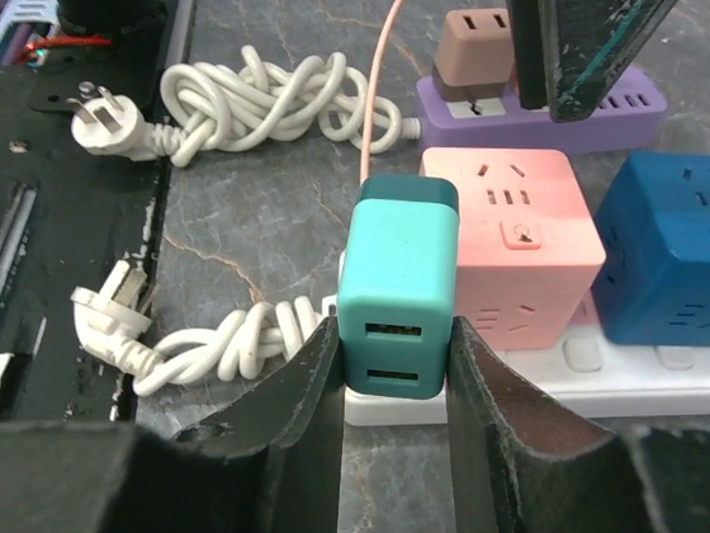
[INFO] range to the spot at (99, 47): 0.374 metres
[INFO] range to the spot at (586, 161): 0.340 metres
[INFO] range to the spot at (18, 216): 0.296 metres
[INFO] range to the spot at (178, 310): 0.271 metres
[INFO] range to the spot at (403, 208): 0.133 metres
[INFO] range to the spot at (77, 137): 0.299 metres
